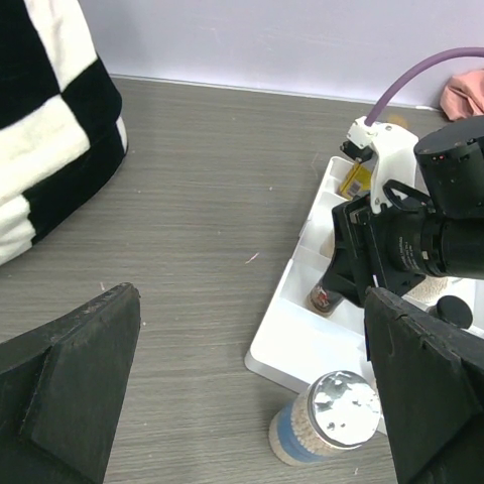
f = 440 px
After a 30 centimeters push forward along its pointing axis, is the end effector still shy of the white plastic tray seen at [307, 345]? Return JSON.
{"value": false}

